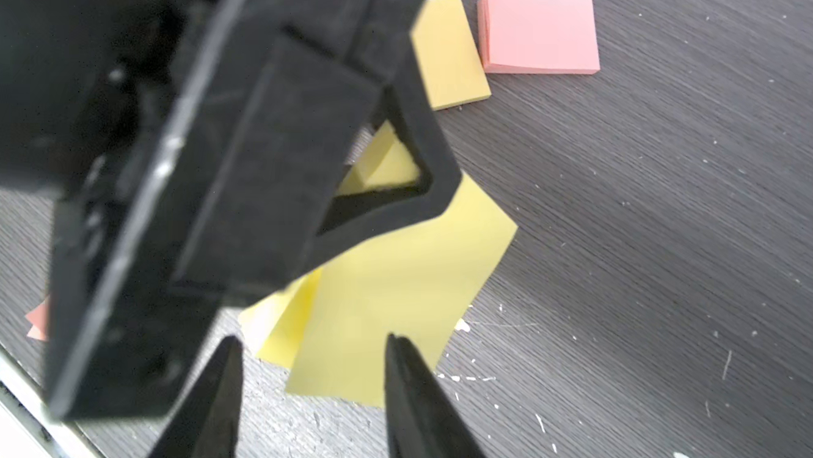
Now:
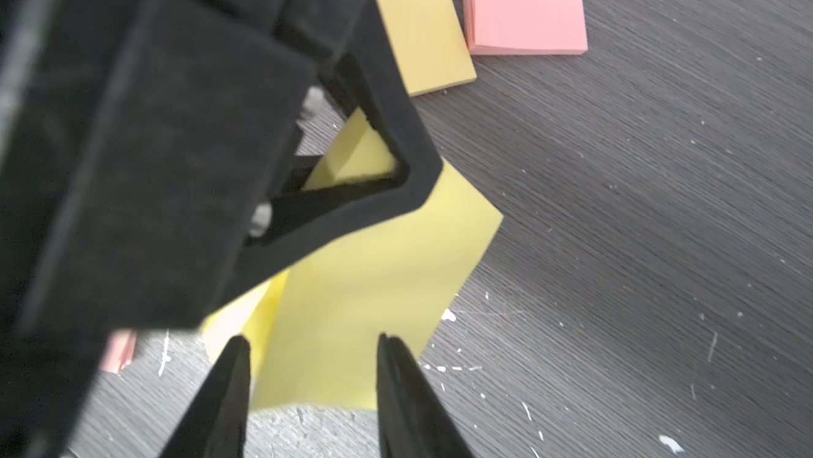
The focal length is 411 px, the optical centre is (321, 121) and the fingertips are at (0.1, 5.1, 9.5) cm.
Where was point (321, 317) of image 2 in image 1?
[350, 314]
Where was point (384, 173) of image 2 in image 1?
[409, 182]
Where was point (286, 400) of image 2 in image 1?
[313, 392]
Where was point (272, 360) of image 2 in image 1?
[302, 353]
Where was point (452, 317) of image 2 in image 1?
[467, 327]
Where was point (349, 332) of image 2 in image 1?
[373, 331]
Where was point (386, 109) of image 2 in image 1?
[413, 123]
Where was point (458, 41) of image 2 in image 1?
[473, 60]
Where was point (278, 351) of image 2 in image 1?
[307, 345]
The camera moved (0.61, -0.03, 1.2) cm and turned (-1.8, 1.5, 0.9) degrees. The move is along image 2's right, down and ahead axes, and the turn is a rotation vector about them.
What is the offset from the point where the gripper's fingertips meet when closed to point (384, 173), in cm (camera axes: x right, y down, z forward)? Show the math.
In image 1: (409, 182)
Lens distortion: small
Corrected for the turn = (409, 182) rotated by (1.8, -1.5, -0.9) degrees = (398, 167)
Disparity in x = 398 - 384 = 14 px
Pixels from centre = 398 - 321 = 77 px
Depth = (focal length * move right - pixels from centre * move ahead) / disparity = (411 * 0.61 - 77 * 1.2) / 14 = (250.71 - 92.4) / 14 = 158.31 / 14 = 11.3 cm
Right of the camera ~ 1.8 cm
Down from the camera ~ 1.3 cm
Offset = (right, down, depth) - fingertips = (1.8, 1.3, 11.3) - (0.1, 5.1, 9.5) = (1.7, -3.8, 1.8) cm
Between the fingers? no
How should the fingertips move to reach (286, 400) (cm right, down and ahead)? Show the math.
In image 1: (313, 392)
Lens distortion: small
Corrected for the turn = (313, 392) rotated by (1.8, -1.5, -0.9) degrees = (307, 374)
Disparity in y = 374 - 400 = -26 px
Pixels from centre = 374 - 121 = 253 px
Depth = (focal length * move down - pixels from centre * move ahead) / disparity = (411 * (-0.03) - 253 * 1.2) / (-26) = (-12.33 - 303.6) / (-26) = -315.93 / (-26) = 12.2 cm
Right of the camera ~ -1.0 cm
Down from the camera ~ 7.7 cm
Offset = (right, down, depth) - fingertips = (-1.0, 7.7, 12.2) - (0.1, 5.1, 9.5) = (-1.1, 2.6, 2.7) cm
Between the fingers? no
